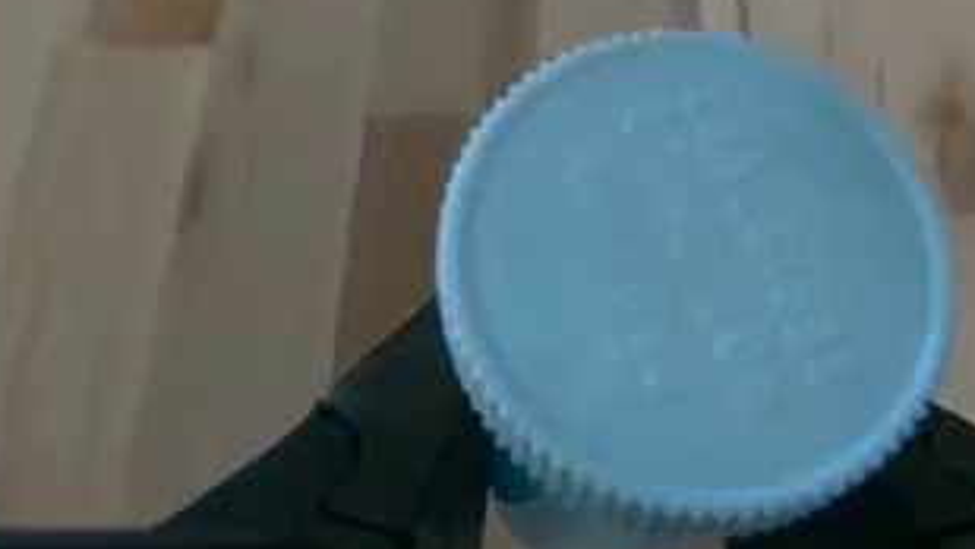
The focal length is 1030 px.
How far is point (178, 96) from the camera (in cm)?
26.9
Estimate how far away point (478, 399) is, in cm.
6.5
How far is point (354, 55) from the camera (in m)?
0.274
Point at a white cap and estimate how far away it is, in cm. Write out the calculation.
Location: (695, 269)
Endpoints: (440, 282), (951, 282)
Span in the image = 951 - 440 = 511 px
True span ≈ 3.4 cm
Distance from the camera = focal length · true span / span in the image = 1030 · 3.4 / 511 = 6.9 cm
